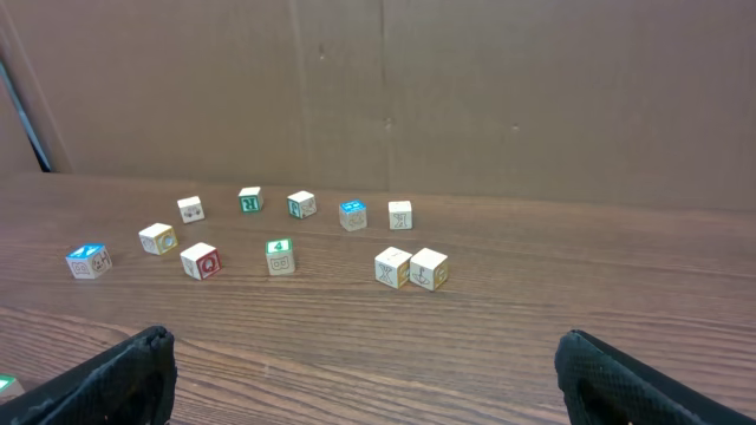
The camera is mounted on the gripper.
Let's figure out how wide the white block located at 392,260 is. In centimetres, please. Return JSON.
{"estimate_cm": 4.0}
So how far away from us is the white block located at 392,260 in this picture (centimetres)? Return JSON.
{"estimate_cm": 40.8}
